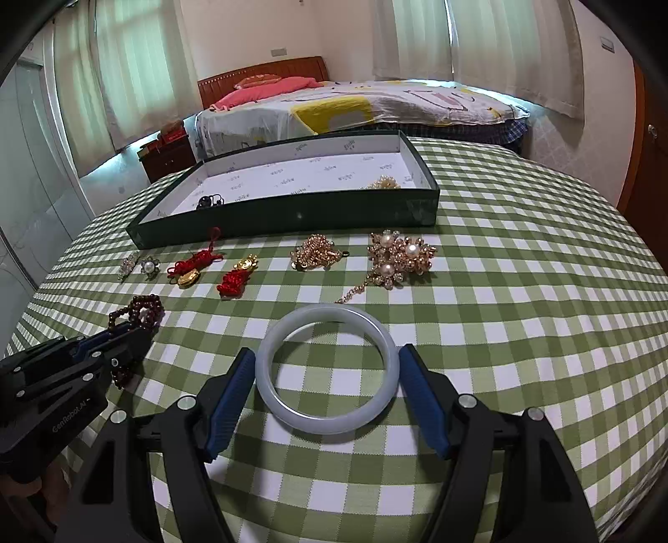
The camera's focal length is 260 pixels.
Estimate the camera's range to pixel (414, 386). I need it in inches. 3.7 in
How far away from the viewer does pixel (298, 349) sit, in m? 0.137 m
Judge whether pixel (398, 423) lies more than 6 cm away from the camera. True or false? true
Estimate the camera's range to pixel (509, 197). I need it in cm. 22.3 cm
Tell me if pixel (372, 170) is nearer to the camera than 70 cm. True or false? true
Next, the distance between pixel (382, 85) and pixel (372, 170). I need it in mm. 1331 mm
